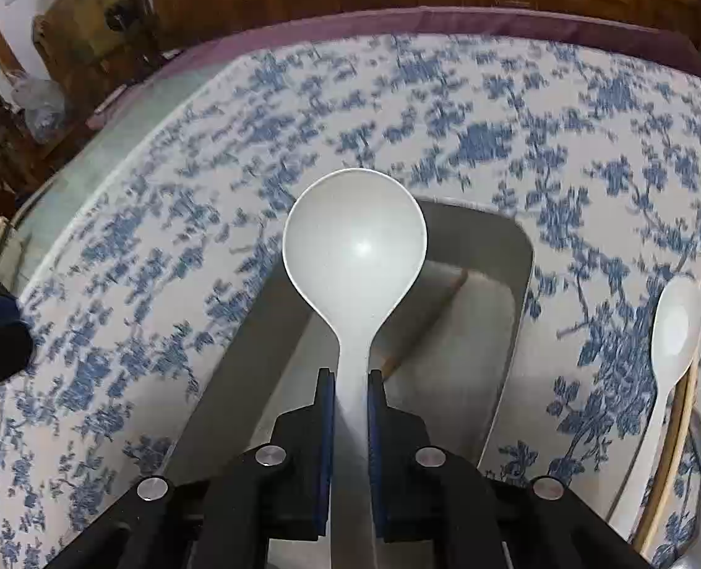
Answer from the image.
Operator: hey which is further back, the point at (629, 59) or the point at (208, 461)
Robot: point at (629, 59)
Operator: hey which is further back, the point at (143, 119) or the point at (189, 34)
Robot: point at (189, 34)
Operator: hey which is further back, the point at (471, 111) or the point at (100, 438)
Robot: point at (471, 111)
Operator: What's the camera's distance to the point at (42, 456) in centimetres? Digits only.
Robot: 22.1
